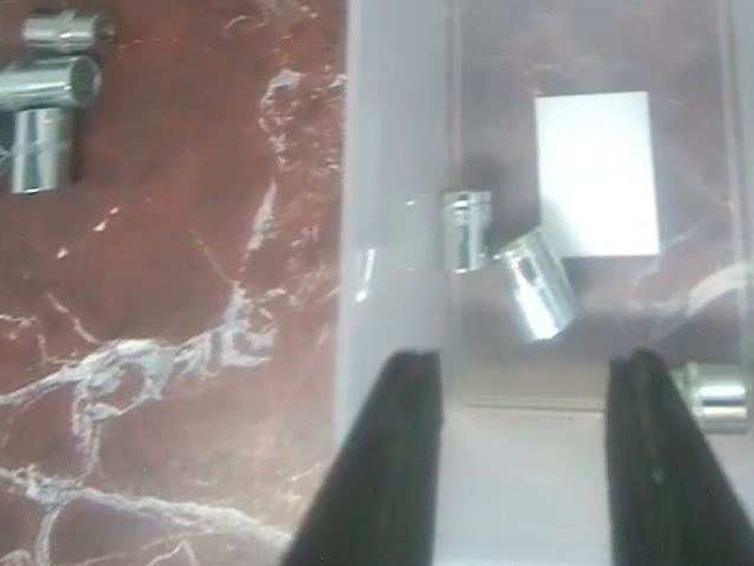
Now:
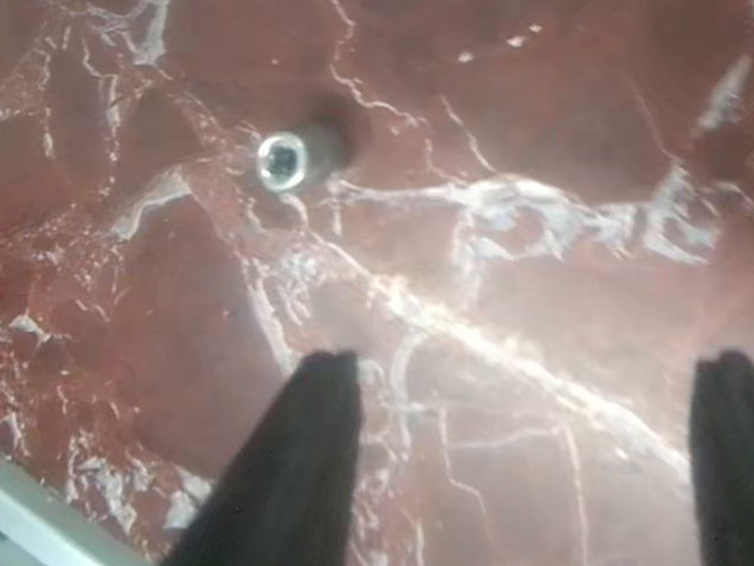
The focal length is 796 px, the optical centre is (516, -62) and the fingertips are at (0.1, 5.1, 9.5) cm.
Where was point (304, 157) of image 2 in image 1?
out of view
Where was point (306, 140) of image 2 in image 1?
out of view
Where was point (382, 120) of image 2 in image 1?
[1, 330]
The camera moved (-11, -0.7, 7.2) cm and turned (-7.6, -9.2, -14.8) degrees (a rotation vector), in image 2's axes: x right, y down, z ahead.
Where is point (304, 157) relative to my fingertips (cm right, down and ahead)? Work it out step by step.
Match in image 1: out of view, so can't triangulate
Depth ~ 21.5 cm
Right of the camera ~ -5.7 cm
Down from the camera ~ 5.5 cm
From the fingertips = (right, down, depth) - fingertips = (-5.7, 5.5, 21.5) - (0.1, 5.1, 9.5) = (-5.8, 0.4, 12.0) cm
Between the fingers? no
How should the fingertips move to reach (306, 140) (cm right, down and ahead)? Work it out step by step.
Match in image 1: out of view, so can't triangulate
Depth ~ 21.8 cm
Right of the camera ~ -5.7 cm
Down from the camera ~ 5.2 cm
From the fingertips = (right, down, depth) - fingertips = (-5.7, 5.2, 21.8) - (0.1, 5.1, 9.5) = (-5.8, 0.1, 12.3) cm
Between the fingers? no
